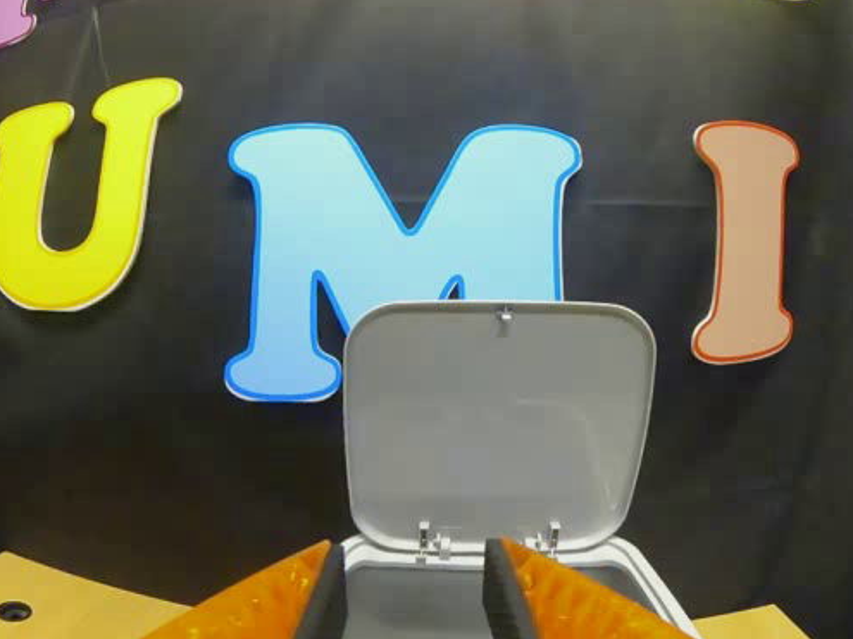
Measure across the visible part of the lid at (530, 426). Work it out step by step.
Actual size ≈ 18.3 cm
Opposite edges: (345, 426), (647, 426)
Apparent size = 647 - 345 = 302 px
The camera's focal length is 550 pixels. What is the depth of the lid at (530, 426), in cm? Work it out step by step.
Depth = focal length · actual size / apparent size = 550 · 18.3 / 302 = 33.3 cm
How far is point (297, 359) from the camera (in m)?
0.497
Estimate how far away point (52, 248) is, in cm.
52.0
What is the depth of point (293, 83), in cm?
50.6
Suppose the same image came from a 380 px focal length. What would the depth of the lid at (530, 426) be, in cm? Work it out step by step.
Depth = focal length · actual size / apparent size = 380 · 18.3 / 302 = 23.0 cm
